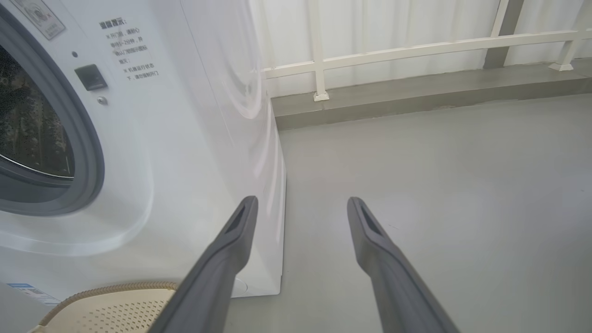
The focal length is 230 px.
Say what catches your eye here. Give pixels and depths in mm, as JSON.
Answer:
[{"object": "grey-blue seal", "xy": [90, 152], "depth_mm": 252}, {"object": "white railing", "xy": [416, 50], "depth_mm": 889}]

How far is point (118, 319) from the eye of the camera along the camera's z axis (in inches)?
16.29

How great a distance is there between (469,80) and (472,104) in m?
0.130

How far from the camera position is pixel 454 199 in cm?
57.3

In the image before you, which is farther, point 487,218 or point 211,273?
point 487,218

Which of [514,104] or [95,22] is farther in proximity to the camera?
[514,104]

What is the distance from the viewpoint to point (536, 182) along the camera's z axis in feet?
1.846

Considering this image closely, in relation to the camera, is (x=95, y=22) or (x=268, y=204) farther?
(x=268, y=204)

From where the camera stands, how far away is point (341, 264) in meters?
0.487

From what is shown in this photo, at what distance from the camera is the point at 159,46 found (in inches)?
6.75

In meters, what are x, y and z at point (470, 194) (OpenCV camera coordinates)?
(0.448, 0.073, 0.575)

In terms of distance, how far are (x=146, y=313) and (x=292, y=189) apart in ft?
1.450

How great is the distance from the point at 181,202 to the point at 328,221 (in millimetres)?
394

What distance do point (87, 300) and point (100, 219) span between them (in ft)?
0.611

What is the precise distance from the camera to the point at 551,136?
68.4 centimetres

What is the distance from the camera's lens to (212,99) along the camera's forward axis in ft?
0.775

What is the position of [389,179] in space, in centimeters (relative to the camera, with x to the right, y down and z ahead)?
(27.6, 3.9, 67.1)

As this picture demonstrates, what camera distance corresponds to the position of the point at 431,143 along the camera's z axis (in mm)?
770
